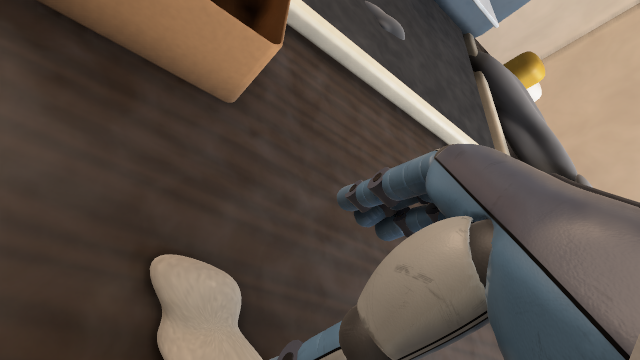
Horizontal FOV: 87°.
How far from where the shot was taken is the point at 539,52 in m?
2.945

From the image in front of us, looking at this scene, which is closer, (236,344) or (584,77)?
(236,344)

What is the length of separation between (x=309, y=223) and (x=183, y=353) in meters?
0.169

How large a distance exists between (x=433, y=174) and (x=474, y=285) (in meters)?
0.043

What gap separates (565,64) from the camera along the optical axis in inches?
110.80

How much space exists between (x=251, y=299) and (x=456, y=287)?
233mm

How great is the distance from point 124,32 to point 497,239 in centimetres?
31.3

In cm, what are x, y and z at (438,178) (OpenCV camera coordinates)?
(3.6, 0.0, 10.3)

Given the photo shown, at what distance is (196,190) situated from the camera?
0.926ft

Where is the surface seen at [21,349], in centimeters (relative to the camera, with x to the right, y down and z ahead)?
(-16.0, 9.1, 18.1)

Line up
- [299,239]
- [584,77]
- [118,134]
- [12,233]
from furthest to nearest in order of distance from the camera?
[584,77], [299,239], [118,134], [12,233]

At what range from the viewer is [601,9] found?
102.45 inches

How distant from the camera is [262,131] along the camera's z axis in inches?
14.06

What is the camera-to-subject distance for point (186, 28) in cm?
26.9

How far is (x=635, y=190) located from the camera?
2.135 metres

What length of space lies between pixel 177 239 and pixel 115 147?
0.083 meters

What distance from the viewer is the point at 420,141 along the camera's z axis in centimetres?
59.1

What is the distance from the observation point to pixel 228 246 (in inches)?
11.06

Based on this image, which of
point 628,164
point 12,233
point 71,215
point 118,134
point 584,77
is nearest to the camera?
point 12,233

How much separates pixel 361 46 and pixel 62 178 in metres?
0.449

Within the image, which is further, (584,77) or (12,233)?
(584,77)

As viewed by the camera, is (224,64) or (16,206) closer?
(16,206)

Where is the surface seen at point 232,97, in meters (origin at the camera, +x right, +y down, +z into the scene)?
(-0.086, -0.081, 0.330)
